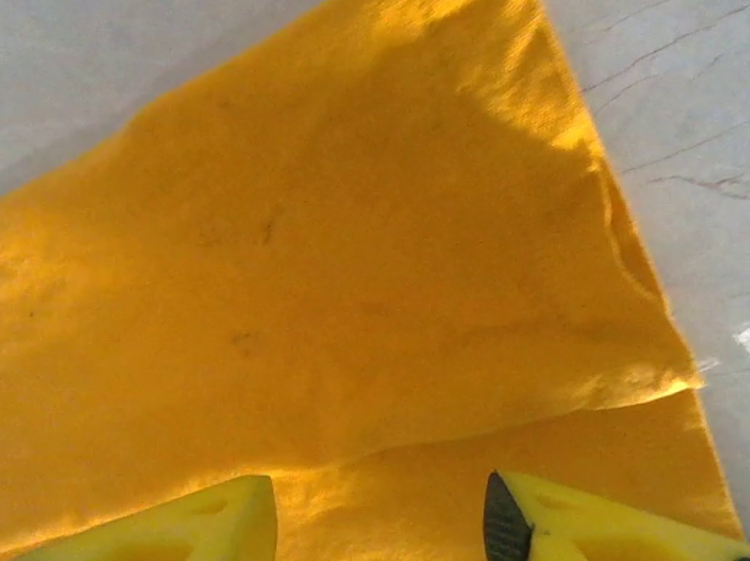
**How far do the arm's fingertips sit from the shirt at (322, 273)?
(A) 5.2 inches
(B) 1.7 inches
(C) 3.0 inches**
(C) 3.0 inches

